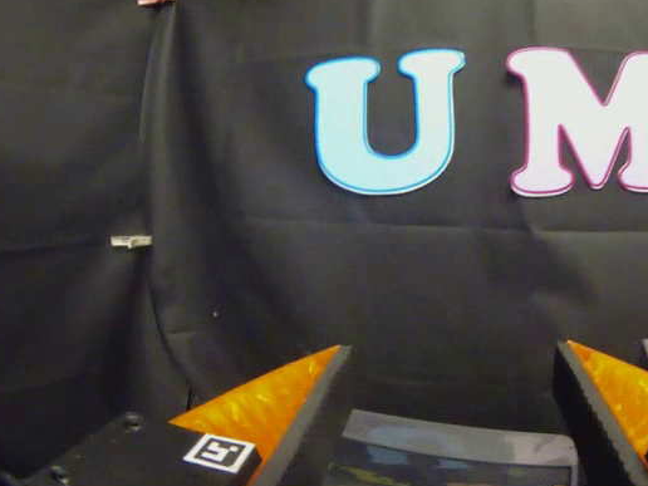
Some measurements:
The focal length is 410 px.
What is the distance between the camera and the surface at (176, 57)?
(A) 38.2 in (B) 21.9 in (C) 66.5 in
(A)
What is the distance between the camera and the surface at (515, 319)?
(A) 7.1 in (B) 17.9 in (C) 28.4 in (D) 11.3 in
(C)
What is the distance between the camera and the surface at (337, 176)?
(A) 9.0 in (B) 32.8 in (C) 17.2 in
(B)
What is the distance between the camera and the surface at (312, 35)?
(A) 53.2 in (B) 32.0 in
(B)
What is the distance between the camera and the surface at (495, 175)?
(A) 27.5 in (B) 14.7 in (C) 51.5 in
(A)
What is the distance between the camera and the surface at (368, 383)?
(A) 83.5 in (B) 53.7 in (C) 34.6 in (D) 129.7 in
(C)
